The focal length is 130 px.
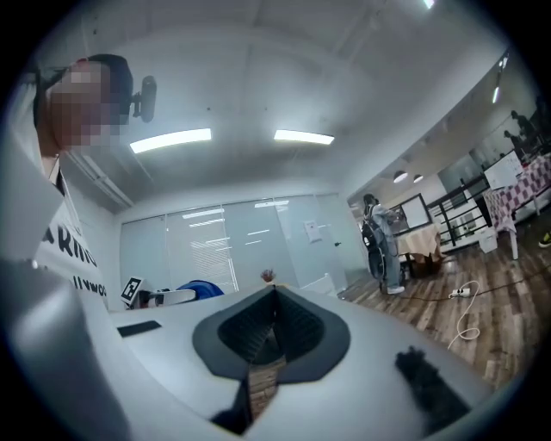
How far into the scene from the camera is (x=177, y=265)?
5.776ft

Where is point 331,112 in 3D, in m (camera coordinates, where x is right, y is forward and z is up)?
(1.208, 2.316, 2.483)

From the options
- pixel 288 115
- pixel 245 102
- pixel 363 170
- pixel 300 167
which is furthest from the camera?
pixel 300 167

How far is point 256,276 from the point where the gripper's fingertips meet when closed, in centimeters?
218.8

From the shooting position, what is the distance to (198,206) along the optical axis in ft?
7.273

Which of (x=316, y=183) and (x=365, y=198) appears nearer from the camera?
(x=365, y=198)

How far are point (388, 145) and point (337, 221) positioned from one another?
2.139 meters

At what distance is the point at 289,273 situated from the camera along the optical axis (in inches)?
89.25

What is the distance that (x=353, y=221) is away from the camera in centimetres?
324.9

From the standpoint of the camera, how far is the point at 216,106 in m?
1.737

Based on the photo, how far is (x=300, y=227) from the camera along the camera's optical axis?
271.2cm

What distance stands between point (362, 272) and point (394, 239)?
1.596m

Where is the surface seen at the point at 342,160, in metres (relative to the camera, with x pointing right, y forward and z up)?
(1.835, 3.287, 1.738)

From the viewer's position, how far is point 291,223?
267.8cm

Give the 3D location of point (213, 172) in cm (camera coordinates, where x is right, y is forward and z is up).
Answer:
(-140.1, 254.7, 105.9)

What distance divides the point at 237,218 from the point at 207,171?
1273 mm

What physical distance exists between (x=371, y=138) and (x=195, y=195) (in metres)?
4.057

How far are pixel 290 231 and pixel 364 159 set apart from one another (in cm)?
253.4

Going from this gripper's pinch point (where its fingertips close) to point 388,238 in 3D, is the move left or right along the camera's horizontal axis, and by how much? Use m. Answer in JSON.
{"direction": "right", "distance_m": 1.623}

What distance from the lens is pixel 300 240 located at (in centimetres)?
258.7

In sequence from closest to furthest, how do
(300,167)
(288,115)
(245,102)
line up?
1. (245,102)
2. (288,115)
3. (300,167)

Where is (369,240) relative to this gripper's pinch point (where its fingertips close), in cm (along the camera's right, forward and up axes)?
(141.5, 163.3, -24.1)

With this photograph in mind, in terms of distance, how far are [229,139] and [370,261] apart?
3.413 meters

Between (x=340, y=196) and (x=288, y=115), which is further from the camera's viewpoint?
(x=340, y=196)

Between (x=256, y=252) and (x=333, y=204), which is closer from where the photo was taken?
(x=256, y=252)

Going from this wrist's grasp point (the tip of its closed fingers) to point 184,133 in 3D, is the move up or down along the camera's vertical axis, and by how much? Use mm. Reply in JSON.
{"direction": "up", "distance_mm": 1262}

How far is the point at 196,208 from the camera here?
2197 mm
